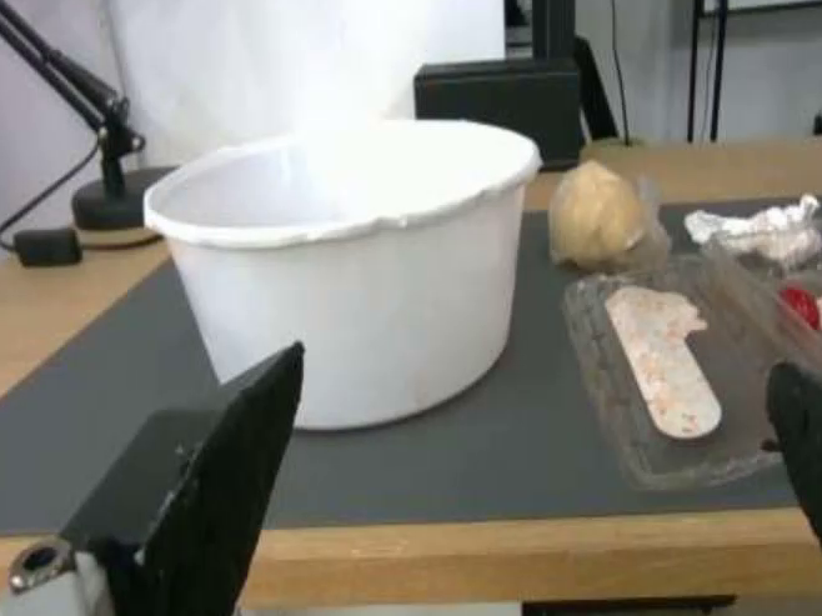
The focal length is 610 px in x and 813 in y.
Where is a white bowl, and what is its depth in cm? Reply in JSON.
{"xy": [349, 261], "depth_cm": 28.1}
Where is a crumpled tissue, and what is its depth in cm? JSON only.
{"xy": [762, 228], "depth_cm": 48.2}
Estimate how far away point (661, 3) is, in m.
2.822
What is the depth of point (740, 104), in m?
3.067
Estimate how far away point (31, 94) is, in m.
0.872
